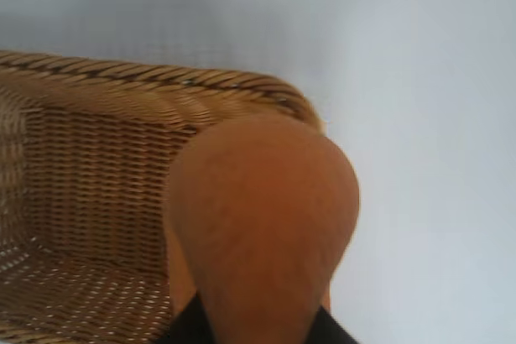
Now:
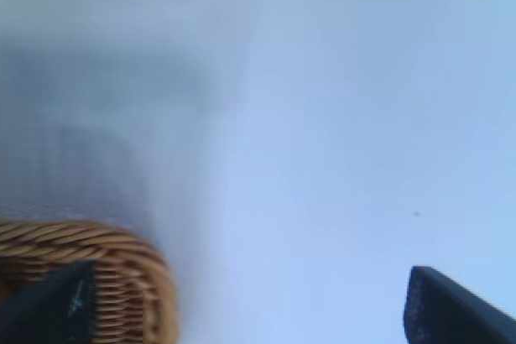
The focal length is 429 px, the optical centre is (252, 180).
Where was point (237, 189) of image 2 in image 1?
[370, 85]
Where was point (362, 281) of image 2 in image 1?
[489, 184]
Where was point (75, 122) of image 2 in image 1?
[230, 19]
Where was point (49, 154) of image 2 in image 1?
[206, 47]
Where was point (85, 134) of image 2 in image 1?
[237, 30]
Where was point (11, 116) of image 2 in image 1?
[179, 13]
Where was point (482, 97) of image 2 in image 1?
out of view
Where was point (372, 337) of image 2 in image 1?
[495, 242]
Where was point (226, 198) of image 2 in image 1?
[358, 93]
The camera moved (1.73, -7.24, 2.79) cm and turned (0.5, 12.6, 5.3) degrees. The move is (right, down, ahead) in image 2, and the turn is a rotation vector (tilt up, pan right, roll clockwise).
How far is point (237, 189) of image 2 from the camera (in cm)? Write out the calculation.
Match in image 1: (370, 85)
Lens distortion: small
Without the rotation = (370, 85) rotated by (-0.5, -12.6, -5.3) degrees = (264, 86)
Parallax in y = 86 - 189 = -103 px
Pixels from centre = 86 - 180 = -94 px
Depth = (focal length * move down - pixels from centre * move ahead) / parallax = (429 * (-7.24) - (-94) * 2.79) / (-103) = (-3105.96 - (-262.26)) / (-103) = -2843.7 / (-103) = 27.6 cm
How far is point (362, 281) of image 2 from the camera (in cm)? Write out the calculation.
Match in image 1: (489, 184)
Lens distortion: small
Without the rotation = (489, 184) rotated by (-0.5, -12.6, -5.3) degrees = (377, 171)
Parallax in y = 171 - 281 = -110 px
Pixels from centre = 171 - 180 = -9 px
Depth = (focal length * move down - pixels from centre * move ahead) / parallax = (429 * (-7.24) - (-9) * 2.79) / (-110) = (-3105.96 - (-25.11)) / (-110) = -3080.85 / (-110) = 28.0 cm
